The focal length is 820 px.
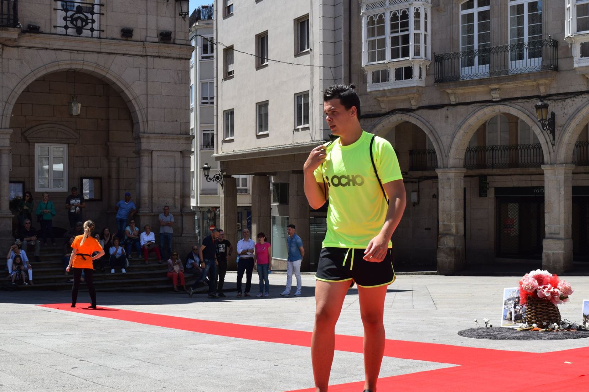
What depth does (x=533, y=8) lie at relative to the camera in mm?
26486

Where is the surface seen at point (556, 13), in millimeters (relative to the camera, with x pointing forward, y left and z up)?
(25594, -8214, 5731)

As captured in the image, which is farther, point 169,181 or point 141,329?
point 169,181

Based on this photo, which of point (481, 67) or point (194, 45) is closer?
point (481, 67)

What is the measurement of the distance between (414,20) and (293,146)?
23.9ft

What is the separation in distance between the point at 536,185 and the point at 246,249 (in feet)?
49.8

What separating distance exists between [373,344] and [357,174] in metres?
1.09

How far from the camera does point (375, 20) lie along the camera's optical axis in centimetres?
2968

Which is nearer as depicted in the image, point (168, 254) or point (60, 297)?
point (60, 297)

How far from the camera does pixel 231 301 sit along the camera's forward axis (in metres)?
18.6

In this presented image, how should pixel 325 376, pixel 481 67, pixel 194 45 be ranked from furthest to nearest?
pixel 194 45, pixel 481 67, pixel 325 376

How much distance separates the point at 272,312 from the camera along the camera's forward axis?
578 inches

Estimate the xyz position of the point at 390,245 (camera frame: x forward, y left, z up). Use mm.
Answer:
(5046, -594, -307)

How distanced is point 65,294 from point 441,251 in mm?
13854

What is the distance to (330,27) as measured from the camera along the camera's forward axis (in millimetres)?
31542

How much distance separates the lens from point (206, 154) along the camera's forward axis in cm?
5426

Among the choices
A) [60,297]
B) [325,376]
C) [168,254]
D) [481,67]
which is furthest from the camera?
[481,67]

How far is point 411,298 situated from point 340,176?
1306 centimetres

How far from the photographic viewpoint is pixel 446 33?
28503mm

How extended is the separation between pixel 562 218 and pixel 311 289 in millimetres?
8826

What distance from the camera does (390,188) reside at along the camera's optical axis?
5130mm

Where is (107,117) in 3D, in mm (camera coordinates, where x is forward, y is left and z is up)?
(25351, 5753, 2411)

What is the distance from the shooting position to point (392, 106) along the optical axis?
29.8m
